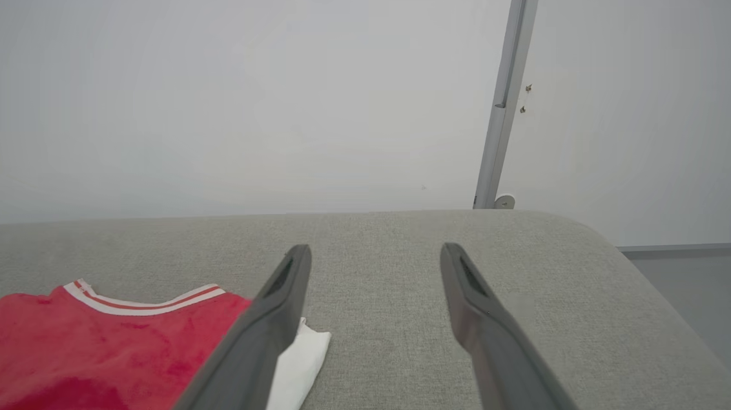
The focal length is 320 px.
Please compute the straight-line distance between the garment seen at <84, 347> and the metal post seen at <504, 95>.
64.4cm
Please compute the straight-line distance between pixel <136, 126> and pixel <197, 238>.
25.7cm
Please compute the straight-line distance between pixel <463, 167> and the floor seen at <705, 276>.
80.1cm
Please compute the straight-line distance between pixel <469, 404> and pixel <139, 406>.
23.5cm
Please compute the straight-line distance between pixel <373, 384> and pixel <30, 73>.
64.7cm
